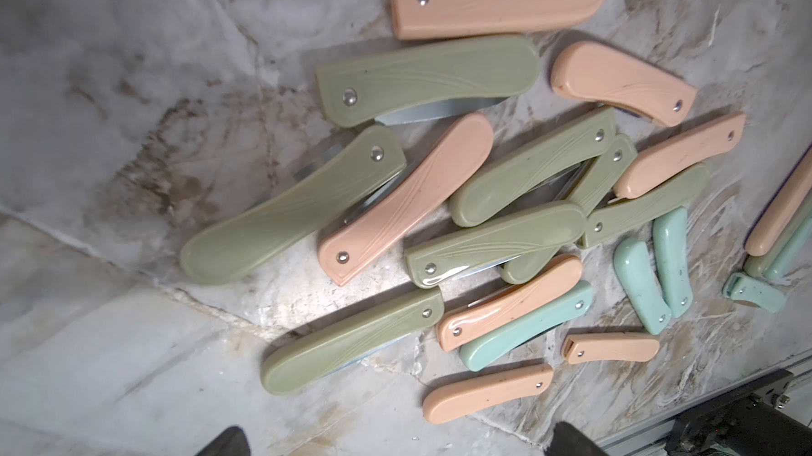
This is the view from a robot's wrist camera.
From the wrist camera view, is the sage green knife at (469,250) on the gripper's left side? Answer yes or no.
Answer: No.
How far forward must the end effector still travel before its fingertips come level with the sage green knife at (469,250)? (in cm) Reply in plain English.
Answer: The sage green knife at (469,250) lies ahead of the gripper tips, along the gripper axis, by 8 cm.
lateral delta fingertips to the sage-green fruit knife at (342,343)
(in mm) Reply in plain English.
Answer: Centering the tool tip on the sage-green fruit knife at (342,343) calls for a sideways translation of 28 mm to the left.
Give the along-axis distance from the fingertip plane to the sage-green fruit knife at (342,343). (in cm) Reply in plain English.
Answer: For the fingertips to be even with the sage-green fruit knife at (342,343), the arm must advance 6 cm.
